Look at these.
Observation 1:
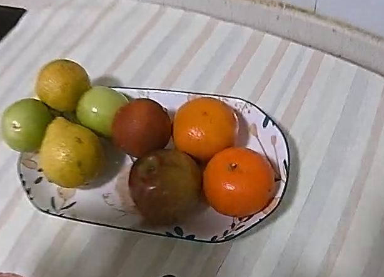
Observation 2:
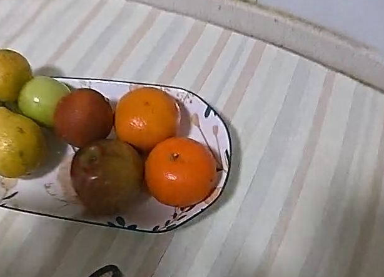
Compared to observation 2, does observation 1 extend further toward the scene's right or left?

Left

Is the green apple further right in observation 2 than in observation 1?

No

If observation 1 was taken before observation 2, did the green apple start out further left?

No

